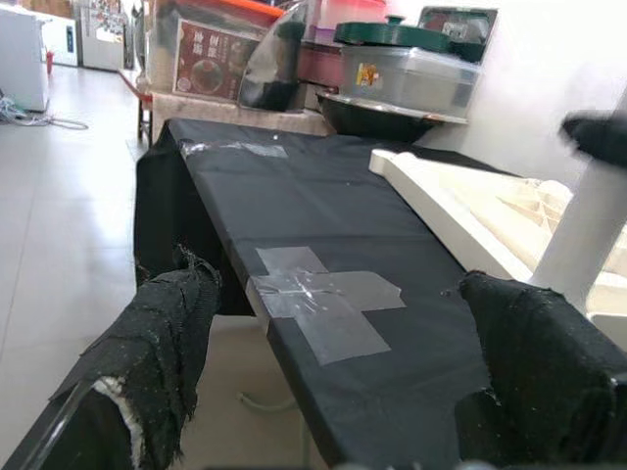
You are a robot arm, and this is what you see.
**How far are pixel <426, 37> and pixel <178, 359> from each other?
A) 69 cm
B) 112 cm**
B) 112 cm

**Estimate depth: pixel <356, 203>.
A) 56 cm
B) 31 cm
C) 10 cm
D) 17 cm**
A) 56 cm

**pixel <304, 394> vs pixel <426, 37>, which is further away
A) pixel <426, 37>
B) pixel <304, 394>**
A) pixel <426, 37>

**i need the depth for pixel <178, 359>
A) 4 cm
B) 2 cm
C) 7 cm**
C) 7 cm

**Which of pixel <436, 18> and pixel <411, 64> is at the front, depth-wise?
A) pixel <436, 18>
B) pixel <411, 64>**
B) pixel <411, 64>

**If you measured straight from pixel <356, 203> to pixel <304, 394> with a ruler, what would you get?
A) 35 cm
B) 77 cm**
A) 35 cm

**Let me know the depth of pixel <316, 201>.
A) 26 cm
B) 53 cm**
B) 53 cm

